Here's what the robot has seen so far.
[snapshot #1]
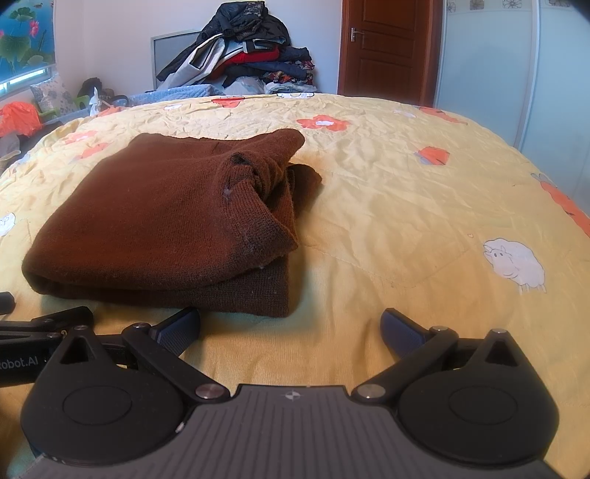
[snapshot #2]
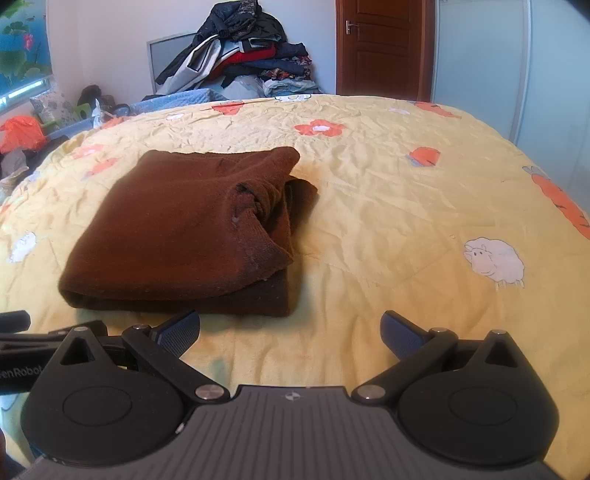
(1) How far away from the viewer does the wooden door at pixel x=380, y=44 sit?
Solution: 188.6 cm
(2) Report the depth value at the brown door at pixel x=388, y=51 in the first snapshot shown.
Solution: 191.3 cm
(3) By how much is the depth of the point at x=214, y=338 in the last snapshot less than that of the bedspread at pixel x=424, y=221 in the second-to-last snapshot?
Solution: 5.0 cm
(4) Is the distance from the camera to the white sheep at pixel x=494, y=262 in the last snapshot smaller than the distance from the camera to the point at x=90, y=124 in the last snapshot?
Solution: Yes
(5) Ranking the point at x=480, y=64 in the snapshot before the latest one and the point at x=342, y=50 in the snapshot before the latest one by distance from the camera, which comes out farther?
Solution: The point at x=342, y=50 in the snapshot before the latest one
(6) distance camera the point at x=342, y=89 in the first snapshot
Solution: 215.2 cm
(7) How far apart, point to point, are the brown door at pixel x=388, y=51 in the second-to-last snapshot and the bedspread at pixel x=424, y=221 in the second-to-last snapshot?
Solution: 254.8 cm
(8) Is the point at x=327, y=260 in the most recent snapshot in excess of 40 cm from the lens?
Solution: No
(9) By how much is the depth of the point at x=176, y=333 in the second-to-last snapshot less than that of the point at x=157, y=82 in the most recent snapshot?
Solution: 180.3 cm
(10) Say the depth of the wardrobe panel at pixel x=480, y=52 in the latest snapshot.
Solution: 71.4 cm
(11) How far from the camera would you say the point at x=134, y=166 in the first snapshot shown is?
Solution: 21.4 cm
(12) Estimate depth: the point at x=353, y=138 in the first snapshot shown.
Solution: 38.1 cm
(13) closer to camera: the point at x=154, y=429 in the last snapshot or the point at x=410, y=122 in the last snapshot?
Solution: The point at x=154, y=429 in the last snapshot
